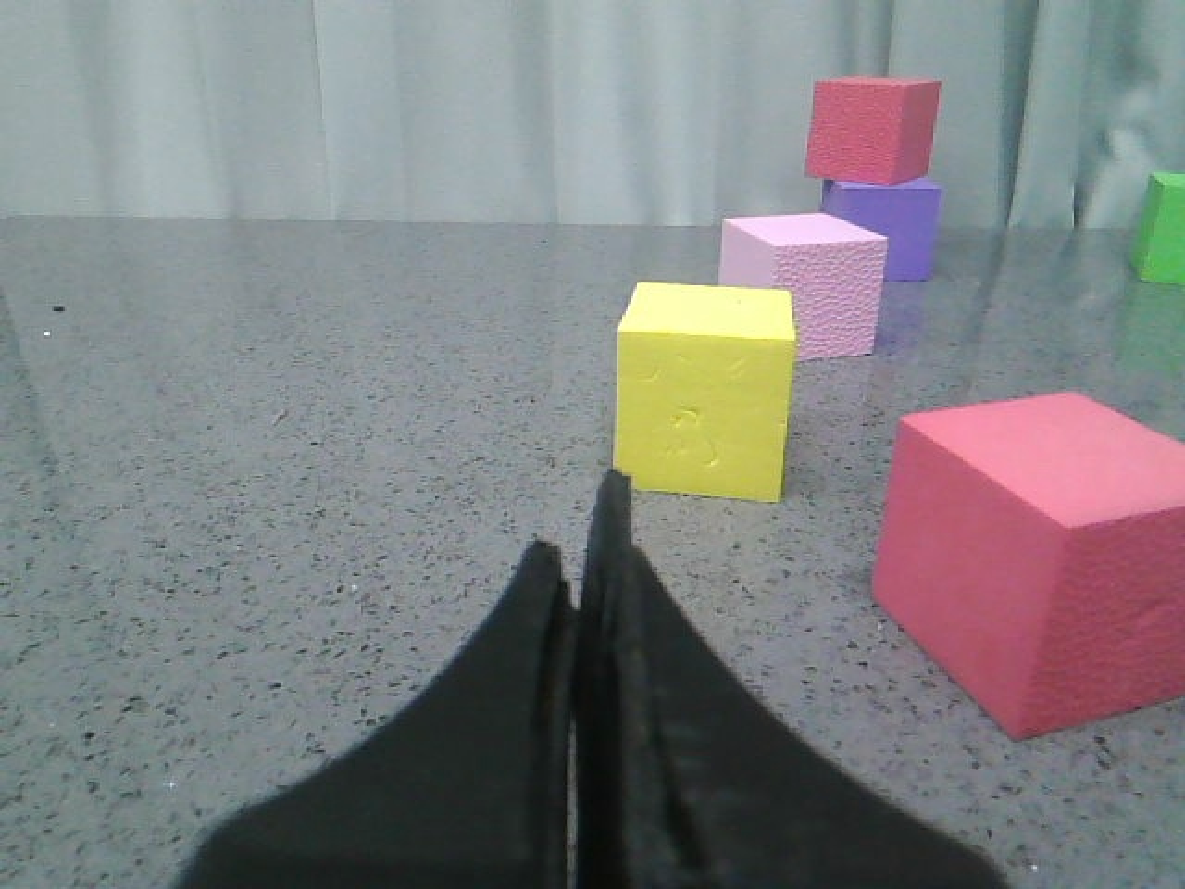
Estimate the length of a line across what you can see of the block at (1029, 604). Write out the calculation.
Actual size ≈ 8.9 cm
Opposite edges: (1029, 399), (1029, 736)
Apparent size = 736 - 399 = 337 px
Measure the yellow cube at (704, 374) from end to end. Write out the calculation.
Actual size ≈ 8.1 cm
Opposite edges: (698, 493), (709, 286)
Apparent size = √((709 - 698)² + (493 - 286)²) = 207 px
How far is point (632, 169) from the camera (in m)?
0.734
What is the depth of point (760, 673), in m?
0.239
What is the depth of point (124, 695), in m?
0.230
